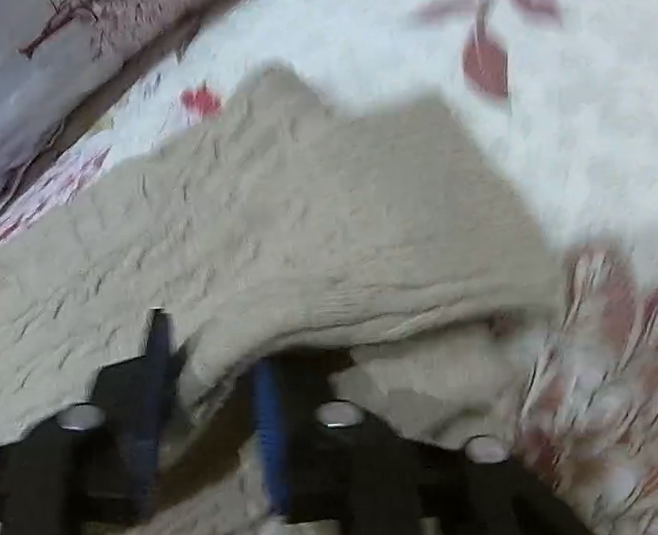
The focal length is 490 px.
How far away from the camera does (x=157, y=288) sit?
131 mm

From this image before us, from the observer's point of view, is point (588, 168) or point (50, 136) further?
point (50, 136)

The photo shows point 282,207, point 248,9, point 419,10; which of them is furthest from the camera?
point 248,9

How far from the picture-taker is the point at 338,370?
103 millimetres

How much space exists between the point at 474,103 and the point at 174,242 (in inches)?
3.92

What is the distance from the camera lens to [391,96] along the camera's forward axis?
0.496 feet

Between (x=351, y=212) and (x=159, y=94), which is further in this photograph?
(x=159, y=94)

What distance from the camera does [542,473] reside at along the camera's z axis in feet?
0.315

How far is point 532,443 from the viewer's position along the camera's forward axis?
100mm

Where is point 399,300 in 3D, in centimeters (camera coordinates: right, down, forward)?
(1.5, 0.7, 10.2)

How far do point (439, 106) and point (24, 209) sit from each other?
0.198 metres

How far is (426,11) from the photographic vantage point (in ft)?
0.519

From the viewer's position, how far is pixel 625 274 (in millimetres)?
104

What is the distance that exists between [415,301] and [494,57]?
0.090 metres

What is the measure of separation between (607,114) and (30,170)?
0.855 ft

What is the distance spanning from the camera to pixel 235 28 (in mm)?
196

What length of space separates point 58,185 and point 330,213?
6.05 inches

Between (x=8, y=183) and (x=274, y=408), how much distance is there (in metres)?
0.226

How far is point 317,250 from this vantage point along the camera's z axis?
0.115m

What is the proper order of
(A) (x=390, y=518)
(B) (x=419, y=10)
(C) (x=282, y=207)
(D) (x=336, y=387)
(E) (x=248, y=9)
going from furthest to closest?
1. (E) (x=248, y=9)
2. (B) (x=419, y=10)
3. (C) (x=282, y=207)
4. (D) (x=336, y=387)
5. (A) (x=390, y=518)

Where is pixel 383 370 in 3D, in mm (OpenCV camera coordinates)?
(12, 22, 104)

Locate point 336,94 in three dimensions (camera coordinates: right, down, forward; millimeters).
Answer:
(4, -59, 161)
